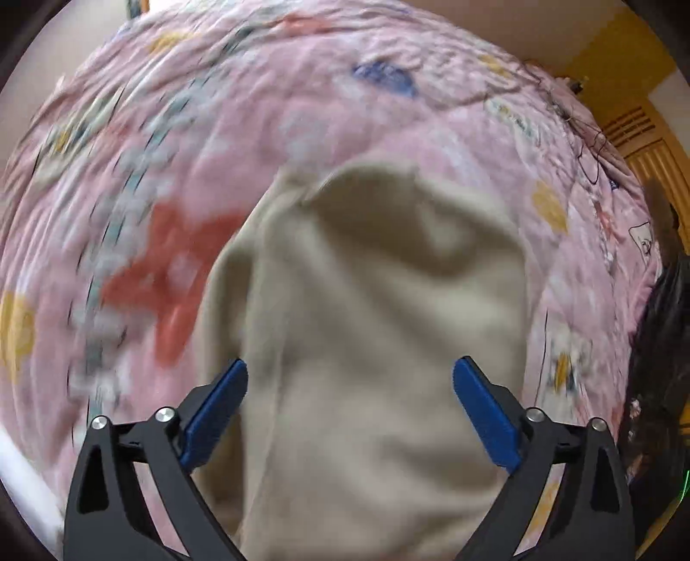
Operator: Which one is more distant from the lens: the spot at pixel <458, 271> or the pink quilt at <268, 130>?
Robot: the pink quilt at <268, 130>
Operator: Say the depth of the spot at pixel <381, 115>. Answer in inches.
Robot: approx. 13.3 in
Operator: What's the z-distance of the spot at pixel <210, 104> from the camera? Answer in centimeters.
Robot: approx. 27.2 cm
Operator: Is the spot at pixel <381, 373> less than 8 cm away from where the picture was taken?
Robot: no
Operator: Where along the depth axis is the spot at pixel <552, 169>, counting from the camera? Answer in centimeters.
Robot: approx. 47.2 cm
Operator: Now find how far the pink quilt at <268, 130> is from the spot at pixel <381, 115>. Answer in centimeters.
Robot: approx. 17.1 cm
